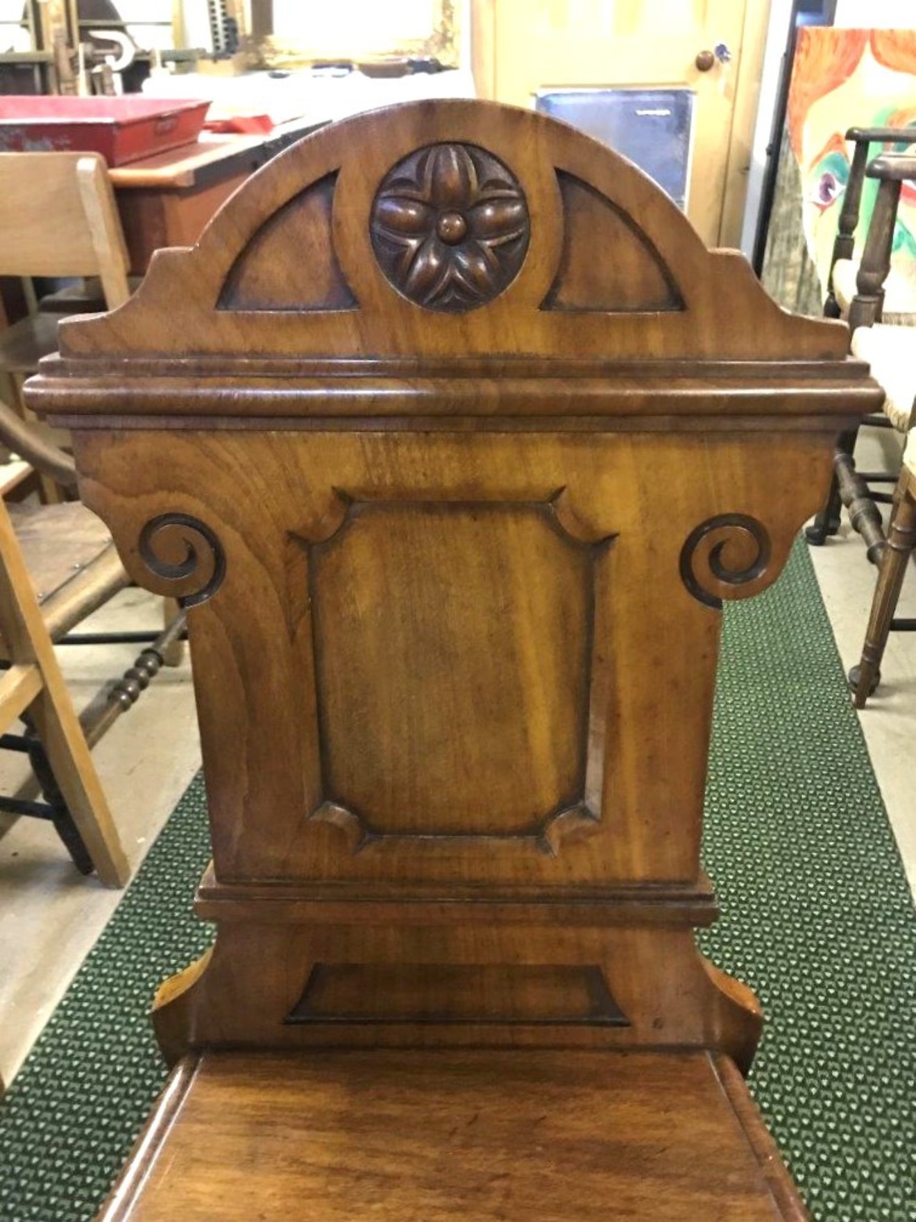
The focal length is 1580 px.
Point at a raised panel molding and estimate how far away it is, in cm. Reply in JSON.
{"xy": [454, 671], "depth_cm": 89.7}
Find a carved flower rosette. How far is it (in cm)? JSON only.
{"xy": [450, 227], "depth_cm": 79.4}
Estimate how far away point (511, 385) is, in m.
0.81
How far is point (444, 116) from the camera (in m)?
0.79
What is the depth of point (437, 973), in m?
0.97
